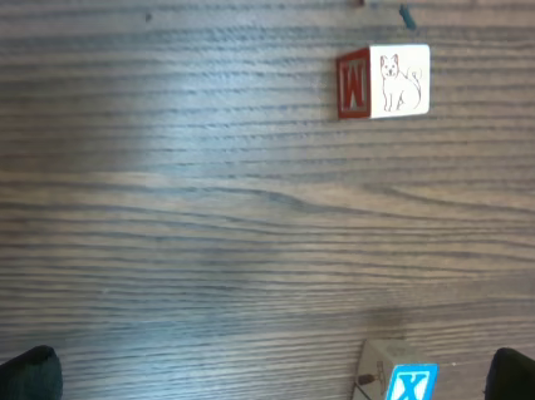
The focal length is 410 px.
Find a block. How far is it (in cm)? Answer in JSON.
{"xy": [384, 70], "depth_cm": 17.3}
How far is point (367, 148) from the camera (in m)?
0.213
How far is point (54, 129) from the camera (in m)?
0.166
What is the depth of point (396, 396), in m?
0.218
